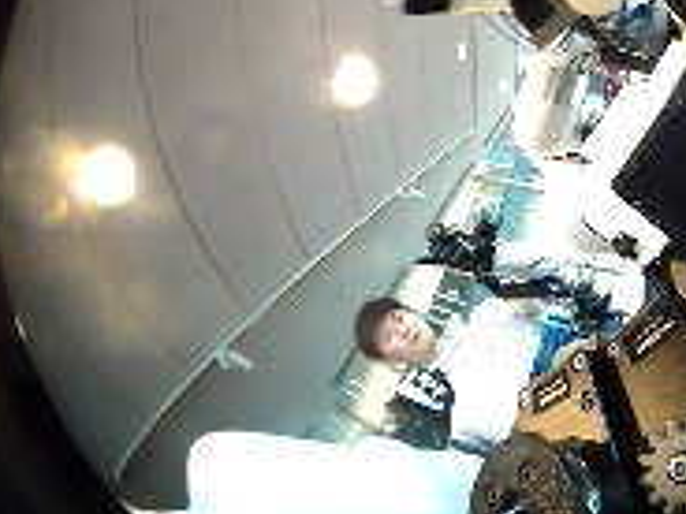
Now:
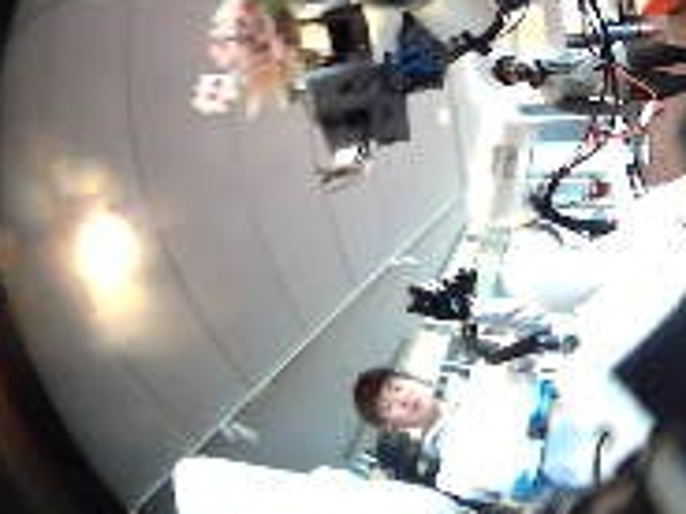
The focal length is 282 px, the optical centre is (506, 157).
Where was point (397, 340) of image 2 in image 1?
[395, 272]
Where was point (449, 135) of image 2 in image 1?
[465, 74]
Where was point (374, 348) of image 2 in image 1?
[374, 278]
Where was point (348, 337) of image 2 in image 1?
[349, 265]
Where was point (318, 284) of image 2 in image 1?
[323, 211]
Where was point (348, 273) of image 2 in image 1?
[354, 200]
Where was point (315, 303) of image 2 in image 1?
[318, 230]
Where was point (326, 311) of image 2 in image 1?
[328, 238]
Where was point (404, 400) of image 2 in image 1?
[405, 332]
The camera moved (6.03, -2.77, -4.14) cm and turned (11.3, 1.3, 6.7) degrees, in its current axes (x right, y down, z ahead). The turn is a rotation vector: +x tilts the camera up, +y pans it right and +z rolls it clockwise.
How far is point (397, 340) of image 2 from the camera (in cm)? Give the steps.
Match in image 1: (395, 272)
Lens distortion: too large to triangulate
Estimated depth ≈ 228.4 cm
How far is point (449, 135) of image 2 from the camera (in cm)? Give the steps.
Match in image 1: (465, 74)
Lens distortion: small
Corrected for the turn = (465, 74) rotated by (-11.3, -1.3, -6.7) degrees = (454, 137)
Shift in x = 454 - 449 = 5 px, too small to triangulate
Estimated depth ≈ 358.5 cm
